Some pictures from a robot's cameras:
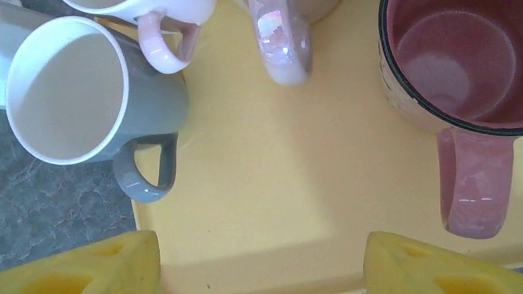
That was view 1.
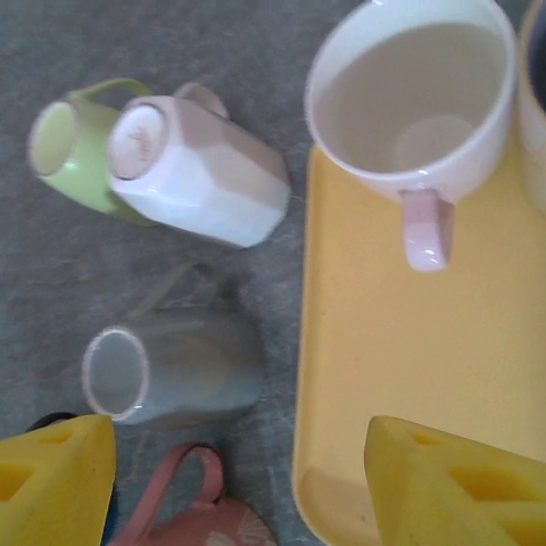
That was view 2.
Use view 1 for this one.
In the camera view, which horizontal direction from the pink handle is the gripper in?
left

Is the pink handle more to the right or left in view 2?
left

